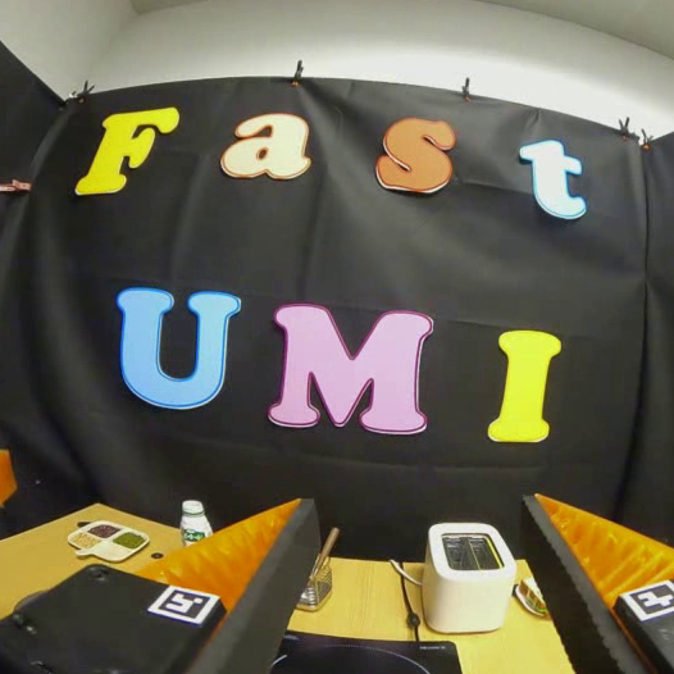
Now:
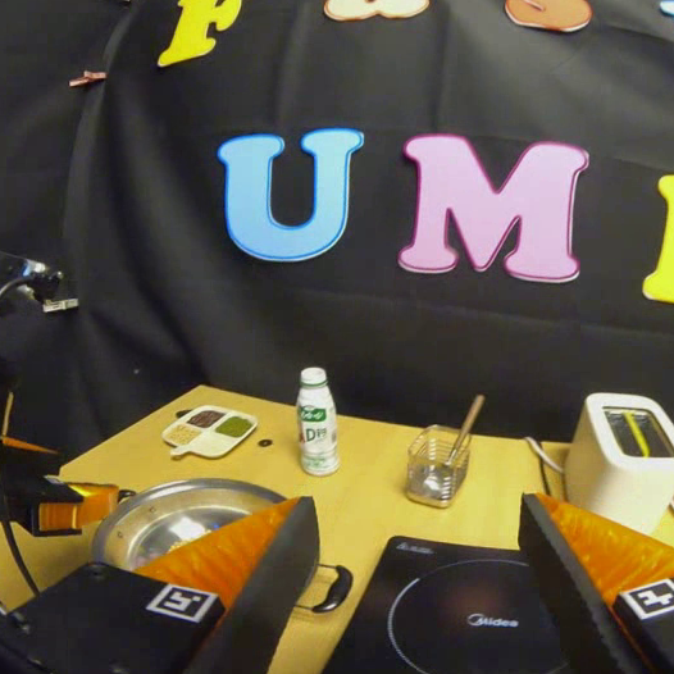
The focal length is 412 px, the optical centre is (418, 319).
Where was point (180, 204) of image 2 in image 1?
[82, 338]
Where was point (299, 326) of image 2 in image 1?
[181, 463]
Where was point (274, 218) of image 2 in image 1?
[162, 369]
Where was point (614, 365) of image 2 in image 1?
[464, 498]
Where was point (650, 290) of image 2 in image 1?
[494, 433]
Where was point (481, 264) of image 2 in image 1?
[339, 420]
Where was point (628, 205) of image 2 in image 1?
[470, 362]
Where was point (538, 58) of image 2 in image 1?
[399, 221]
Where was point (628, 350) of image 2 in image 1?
[477, 484]
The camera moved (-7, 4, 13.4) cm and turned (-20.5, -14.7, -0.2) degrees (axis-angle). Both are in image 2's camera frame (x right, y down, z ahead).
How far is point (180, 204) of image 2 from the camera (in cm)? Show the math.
Same point in image 1: (82, 338)
Lens distortion: too large to triangulate
Estimated depth ≈ 82.1 cm
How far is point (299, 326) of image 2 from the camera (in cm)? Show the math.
Same point in image 1: (181, 463)
Lens distortion: too large to triangulate
Estimated depth ≈ 91.9 cm
